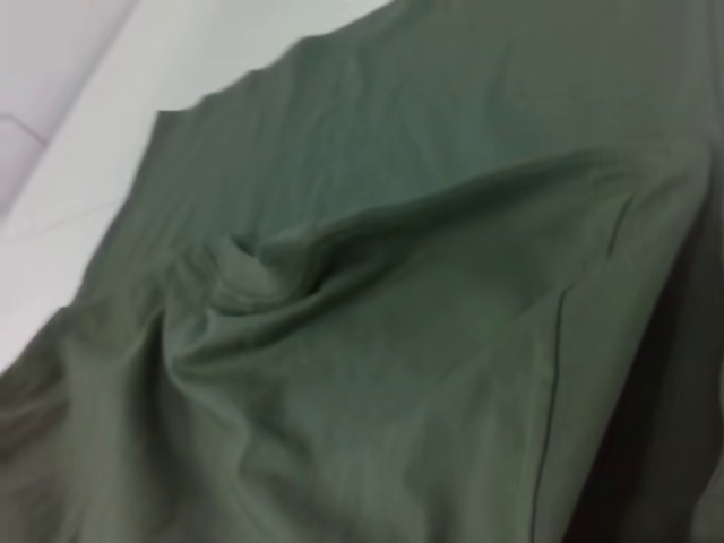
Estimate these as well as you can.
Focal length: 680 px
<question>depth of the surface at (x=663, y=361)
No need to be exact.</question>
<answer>0.24 metres</answer>
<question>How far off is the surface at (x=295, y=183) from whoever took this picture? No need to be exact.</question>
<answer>0.47 metres</answer>
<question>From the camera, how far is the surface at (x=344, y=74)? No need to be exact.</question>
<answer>0.52 metres</answer>
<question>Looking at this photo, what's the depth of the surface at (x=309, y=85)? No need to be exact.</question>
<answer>0.55 metres</answer>
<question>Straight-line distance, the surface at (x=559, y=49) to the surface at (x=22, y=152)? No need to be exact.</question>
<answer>0.85 metres</answer>
